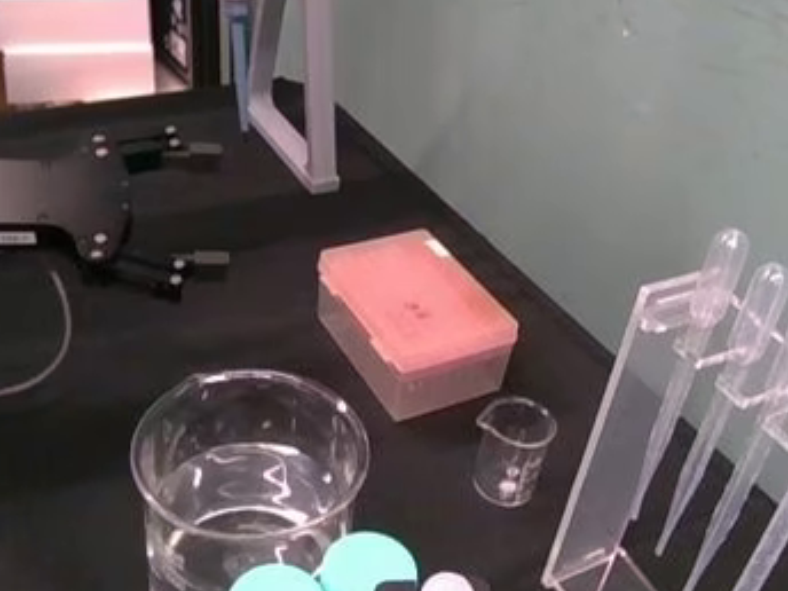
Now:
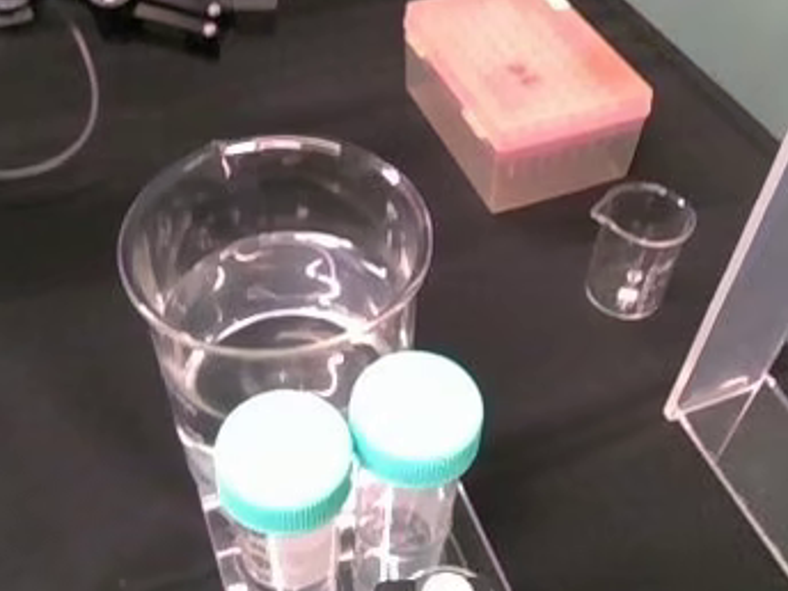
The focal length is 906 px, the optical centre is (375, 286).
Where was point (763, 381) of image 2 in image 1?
[617, 552]
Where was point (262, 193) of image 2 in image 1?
[231, 412]
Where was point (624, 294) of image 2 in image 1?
[505, 486]
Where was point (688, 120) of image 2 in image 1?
[545, 341]
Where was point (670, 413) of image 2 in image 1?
[546, 582]
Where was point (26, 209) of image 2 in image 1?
out of view
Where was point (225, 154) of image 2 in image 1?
[203, 383]
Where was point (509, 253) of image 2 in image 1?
[411, 454]
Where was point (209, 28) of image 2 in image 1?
[175, 278]
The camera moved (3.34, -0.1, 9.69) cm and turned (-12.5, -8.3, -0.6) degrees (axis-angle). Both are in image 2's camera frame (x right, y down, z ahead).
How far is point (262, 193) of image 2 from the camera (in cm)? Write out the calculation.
Match in image 1: (231, 412)
Lens distortion: small
With the camera's turn undone = (231, 412) rotated by (12.5, 8.3, 0.6) degrees = (364, 212)
Shift in x = 364 - 262 = 102 px
Pixels from centre = 364 - 375 = -11 px
Depth = (focal length * move right - pixels from centre * move ahead) / shift = (906 * 3.34 - (-11) * 9.69) / 102 = (3026.04 - (-106.59)) / 102 = 3132.63 / 102 = 30.7 cm
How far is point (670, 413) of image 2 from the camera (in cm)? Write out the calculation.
Match in image 1: (546, 582)
Lens distortion: small
With the camera's turn undone = (546, 582) rotated by (12.5, 8.3, 0.6) degrees = (674, 384)
Shift in y = 384 - 413 = -29 px
Pixels from centre = 384 - 286 = 98 px
Depth = (focal length * move down - pixels from centre * move ahead) / shift = (906 * (-0.1) - 98 * 9.69) / (-29) = (-90.6 - 949.62) / (-29) = -1040.22 / (-29) = 35.9 cm
